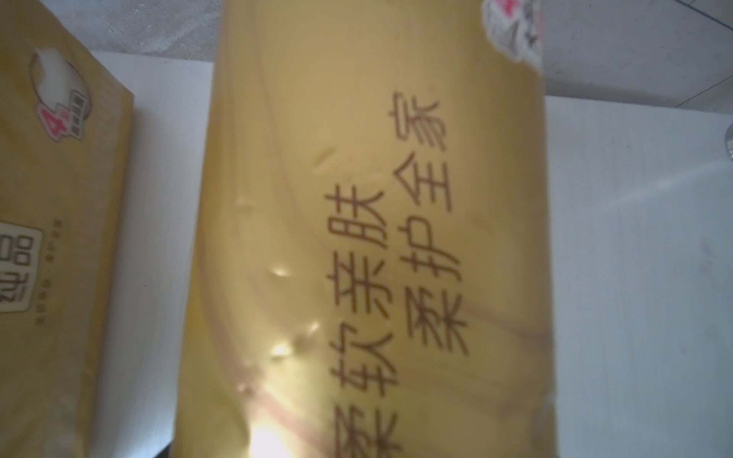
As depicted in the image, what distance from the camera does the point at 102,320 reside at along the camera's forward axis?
11.0 centimetres

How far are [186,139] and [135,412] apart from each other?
117mm

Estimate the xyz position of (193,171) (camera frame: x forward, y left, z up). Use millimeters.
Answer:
(125, 79, 32)

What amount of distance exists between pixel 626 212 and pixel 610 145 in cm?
3.6

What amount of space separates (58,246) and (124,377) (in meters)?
0.057

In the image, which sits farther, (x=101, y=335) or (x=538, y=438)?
(x=101, y=335)

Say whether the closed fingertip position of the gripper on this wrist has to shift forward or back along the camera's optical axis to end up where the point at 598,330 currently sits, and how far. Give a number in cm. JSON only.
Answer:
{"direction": "forward", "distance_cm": 3.2}

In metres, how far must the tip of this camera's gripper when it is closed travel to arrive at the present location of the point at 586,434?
0.116

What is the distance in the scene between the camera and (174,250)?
119mm

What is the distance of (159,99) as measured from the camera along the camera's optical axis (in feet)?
0.424

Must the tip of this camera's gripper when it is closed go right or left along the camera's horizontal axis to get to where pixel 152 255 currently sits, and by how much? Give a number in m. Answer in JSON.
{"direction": "left", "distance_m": 0.095}

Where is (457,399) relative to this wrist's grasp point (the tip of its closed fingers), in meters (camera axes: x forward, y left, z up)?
(-0.048, -0.018, 0.023)

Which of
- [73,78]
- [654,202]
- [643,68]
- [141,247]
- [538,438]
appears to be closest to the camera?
[538,438]

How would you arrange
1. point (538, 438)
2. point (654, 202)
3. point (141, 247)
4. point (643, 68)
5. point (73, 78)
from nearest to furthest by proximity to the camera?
point (538, 438) → point (73, 78) → point (141, 247) → point (654, 202) → point (643, 68)

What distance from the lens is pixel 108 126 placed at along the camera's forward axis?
0.109 metres

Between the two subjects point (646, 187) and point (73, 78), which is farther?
point (646, 187)

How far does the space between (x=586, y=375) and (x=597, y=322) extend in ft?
0.082

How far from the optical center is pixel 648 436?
122 millimetres

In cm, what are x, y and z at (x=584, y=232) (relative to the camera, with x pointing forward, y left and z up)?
(13.4, -12.0, 0.4)

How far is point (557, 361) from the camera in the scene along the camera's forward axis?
0.124m

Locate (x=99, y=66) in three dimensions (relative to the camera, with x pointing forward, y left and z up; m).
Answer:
(0.107, 0.107, 0.068)

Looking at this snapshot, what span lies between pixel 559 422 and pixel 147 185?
22.1 centimetres

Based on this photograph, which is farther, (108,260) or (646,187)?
(646,187)

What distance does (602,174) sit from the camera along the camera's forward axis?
0.460 ft

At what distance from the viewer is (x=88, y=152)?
0.325 feet

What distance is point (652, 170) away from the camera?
14.3cm

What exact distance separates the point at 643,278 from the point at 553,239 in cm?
5.1
